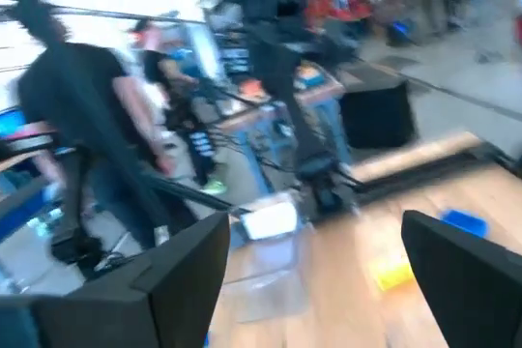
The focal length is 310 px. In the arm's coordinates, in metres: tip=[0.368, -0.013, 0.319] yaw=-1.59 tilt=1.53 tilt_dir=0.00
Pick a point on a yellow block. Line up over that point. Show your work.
Yellow block: at (392, 272)
Going straight down, the gripper lands: below the image
Offset right in the image: about 0.039 m
Offset up in the image: about 0.297 m
Image right, in the arm's axes = (cos(yaw), sin(yaw)) = (cos(-1.59), sin(-1.59)) = (-0.019, -1.000)
Image up, in the arm's axes = (-sin(yaw), cos(yaw)) = (1.000, -0.019)
Move = offset right * image right + offset up * image up = 0.039 * (-0.019, -1.000) + 0.297 * (1.000, -0.019) = (0.296, -0.045) m
Goal = tip + move = (0.368, -0.013) + (0.296, -0.045) = (0.664, -0.058) m
Length of the move = sqrt(0.296^2 + (-0.045)^2) = 0.299 m
Already lined up (within 0.02 m)? 0.299 >= 0.02, so no
